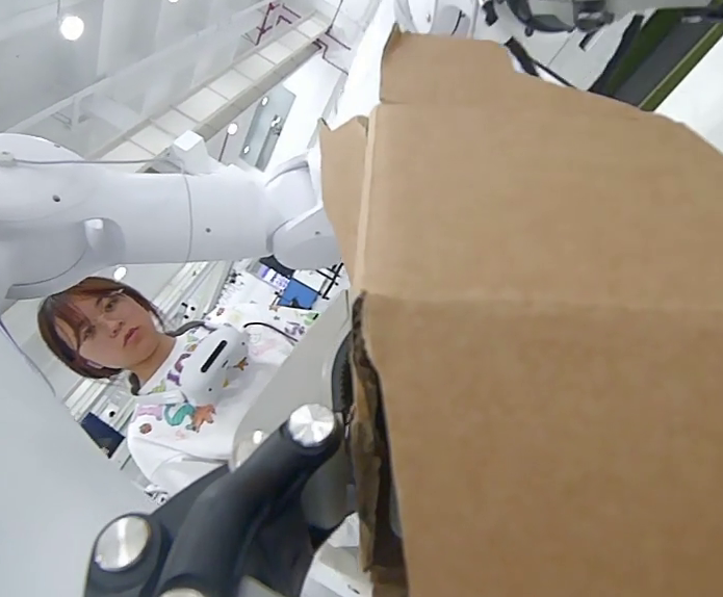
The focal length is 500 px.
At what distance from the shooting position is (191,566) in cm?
6.5

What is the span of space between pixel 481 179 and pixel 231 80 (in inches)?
231.90

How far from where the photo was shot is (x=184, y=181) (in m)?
0.477

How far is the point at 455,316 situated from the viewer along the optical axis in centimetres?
6.2

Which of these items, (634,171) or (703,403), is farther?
(634,171)

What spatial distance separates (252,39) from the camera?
223.06 inches

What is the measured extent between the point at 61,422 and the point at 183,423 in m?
0.532

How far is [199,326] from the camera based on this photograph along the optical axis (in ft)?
3.220

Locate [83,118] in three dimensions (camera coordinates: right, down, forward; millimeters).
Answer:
(-2605, -1701, 4686)

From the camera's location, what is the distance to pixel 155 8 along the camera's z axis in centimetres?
479.3

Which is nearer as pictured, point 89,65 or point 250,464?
point 250,464

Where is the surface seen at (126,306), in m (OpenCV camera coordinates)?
(-0.410, 0.011, 0.891)

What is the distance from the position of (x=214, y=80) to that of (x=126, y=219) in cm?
560.9

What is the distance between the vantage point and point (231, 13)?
17.808 ft

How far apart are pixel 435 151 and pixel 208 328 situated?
91.7 cm

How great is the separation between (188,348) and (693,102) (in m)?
0.853

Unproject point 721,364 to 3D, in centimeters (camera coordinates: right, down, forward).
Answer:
(4.7, 0.9, 5.9)

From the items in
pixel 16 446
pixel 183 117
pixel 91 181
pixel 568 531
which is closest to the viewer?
pixel 568 531

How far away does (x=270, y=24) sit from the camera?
569.8 cm

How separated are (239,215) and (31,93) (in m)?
5.065

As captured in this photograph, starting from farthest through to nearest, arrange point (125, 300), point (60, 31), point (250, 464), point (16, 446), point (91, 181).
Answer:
point (60, 31)
point (125, 300)
point (91, 181)
point (16, 446)
point (250, 464)

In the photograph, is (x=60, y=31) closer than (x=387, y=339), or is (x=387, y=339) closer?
(x=387, y=339)

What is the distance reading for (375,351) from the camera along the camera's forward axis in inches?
2.40
